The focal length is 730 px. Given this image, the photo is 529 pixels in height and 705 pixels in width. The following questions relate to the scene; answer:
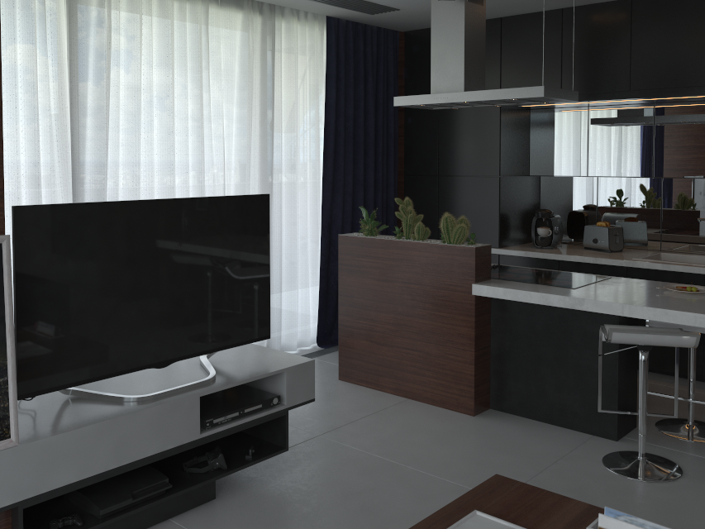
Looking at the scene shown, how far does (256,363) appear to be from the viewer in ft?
11.4

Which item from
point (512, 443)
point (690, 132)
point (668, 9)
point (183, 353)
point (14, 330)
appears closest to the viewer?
point (14, 330)

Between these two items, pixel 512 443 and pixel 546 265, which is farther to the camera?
pixel 546 265

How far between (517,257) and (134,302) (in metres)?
3.43

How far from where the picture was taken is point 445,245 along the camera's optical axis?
167 inches

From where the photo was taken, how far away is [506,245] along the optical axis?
5825 mm

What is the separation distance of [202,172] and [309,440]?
189 cm

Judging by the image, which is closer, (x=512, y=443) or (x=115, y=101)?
(x=512, y=443)

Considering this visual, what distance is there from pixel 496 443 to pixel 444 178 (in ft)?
8.80

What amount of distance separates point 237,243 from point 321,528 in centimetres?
126

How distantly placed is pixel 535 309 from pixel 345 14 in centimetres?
269

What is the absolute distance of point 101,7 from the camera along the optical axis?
4089mm

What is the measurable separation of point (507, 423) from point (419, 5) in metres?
2.88

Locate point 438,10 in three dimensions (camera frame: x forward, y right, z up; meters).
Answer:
(4.46, 0.54, 1.59)

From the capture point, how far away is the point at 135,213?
294 centimetres

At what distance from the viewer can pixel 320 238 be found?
5655mm

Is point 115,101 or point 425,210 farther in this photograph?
point 425,210

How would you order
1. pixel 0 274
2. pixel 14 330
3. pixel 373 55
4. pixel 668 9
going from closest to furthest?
pixel 0 274
pixel 14 330
pixel 668 9
pixel 373 55

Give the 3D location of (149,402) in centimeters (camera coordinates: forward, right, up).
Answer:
(292, -80, -54)

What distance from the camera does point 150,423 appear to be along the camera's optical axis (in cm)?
286

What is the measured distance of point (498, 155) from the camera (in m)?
5.65

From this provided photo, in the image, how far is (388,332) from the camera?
4601mm

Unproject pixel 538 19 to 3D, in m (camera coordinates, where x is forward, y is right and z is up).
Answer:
(5.30, 1.38, 1.81)
